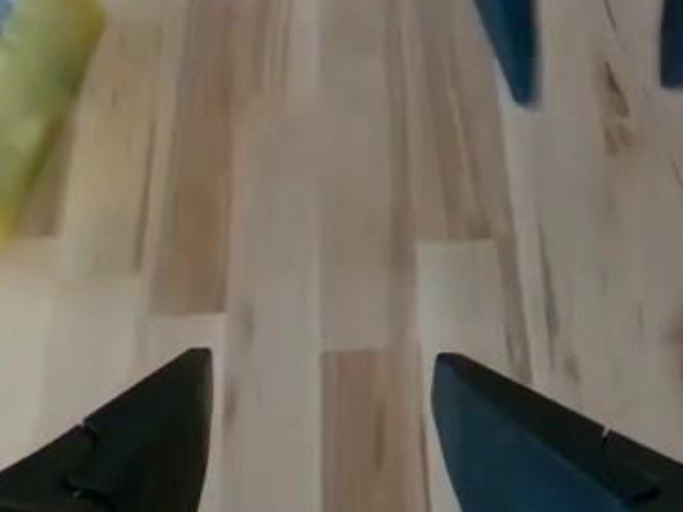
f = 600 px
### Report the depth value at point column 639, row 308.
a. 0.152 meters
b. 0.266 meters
b

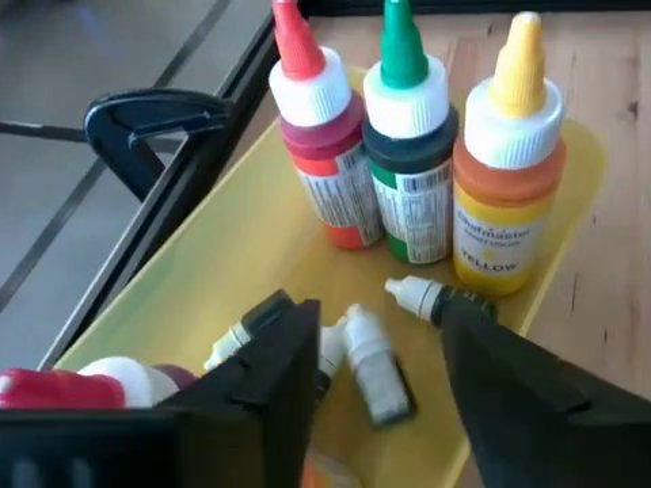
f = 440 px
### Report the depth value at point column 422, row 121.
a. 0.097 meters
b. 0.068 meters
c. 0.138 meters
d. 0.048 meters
c

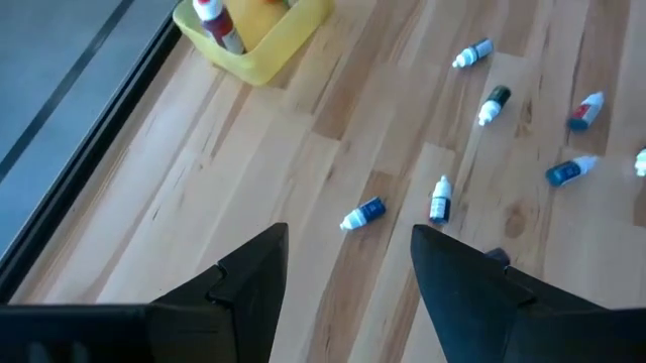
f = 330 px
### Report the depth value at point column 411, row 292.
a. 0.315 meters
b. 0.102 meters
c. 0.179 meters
a

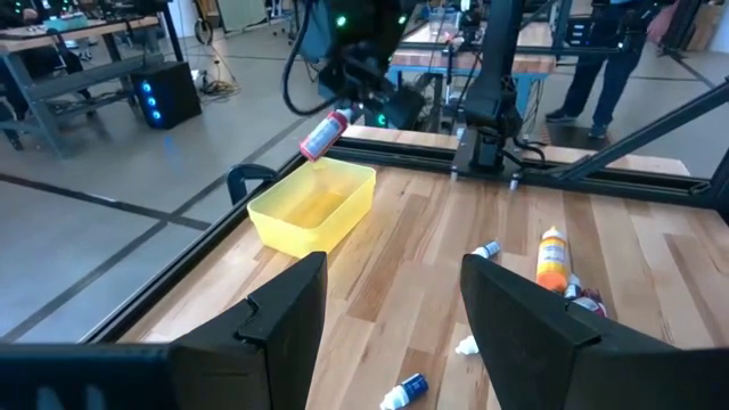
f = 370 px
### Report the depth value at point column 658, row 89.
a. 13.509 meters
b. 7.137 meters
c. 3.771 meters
c

